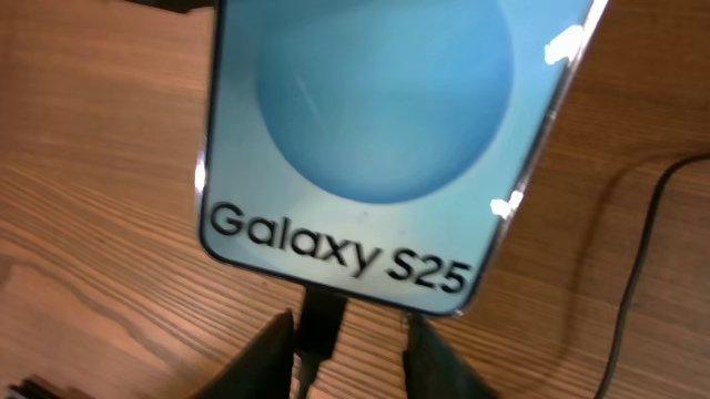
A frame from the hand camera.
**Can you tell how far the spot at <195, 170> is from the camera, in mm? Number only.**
344

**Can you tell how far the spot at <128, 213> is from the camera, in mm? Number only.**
369

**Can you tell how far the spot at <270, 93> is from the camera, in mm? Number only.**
75

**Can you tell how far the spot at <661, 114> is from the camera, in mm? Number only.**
231

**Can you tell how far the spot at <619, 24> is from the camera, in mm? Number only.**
240

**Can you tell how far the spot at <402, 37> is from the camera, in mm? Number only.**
69

